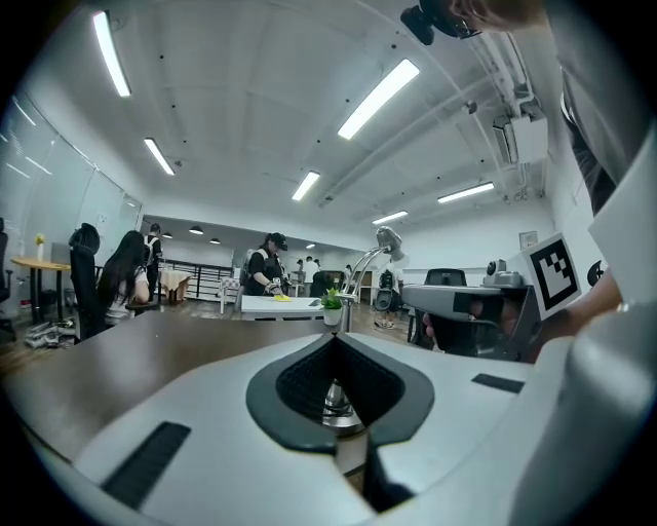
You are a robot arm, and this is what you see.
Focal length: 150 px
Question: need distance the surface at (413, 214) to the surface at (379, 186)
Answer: about 5.8 feet

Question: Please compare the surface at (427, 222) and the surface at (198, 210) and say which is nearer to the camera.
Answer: the surface at (198, 210)

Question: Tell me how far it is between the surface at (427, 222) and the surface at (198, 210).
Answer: about 22.0 feet

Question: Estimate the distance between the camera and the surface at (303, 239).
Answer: about 15.5 feet

